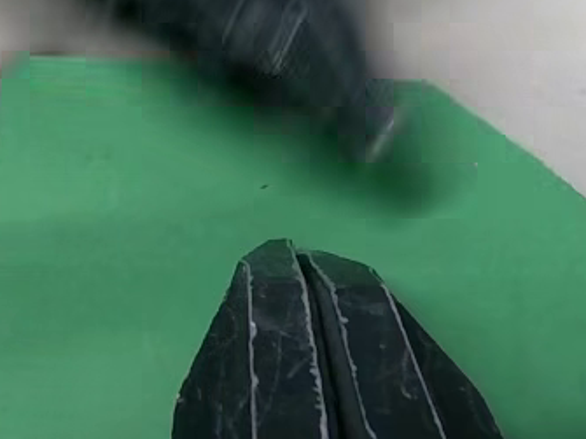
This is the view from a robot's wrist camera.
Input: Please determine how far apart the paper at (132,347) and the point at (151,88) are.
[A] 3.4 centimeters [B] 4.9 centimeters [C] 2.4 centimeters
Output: B
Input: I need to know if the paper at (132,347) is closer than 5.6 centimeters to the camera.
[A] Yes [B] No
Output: B
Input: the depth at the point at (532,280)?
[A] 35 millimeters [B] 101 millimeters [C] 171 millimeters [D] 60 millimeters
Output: B
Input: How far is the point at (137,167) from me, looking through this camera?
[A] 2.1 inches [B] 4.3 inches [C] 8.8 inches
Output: B
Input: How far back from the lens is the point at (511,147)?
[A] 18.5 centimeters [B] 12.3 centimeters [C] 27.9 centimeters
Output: B
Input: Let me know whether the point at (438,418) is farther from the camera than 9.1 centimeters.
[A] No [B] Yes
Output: A
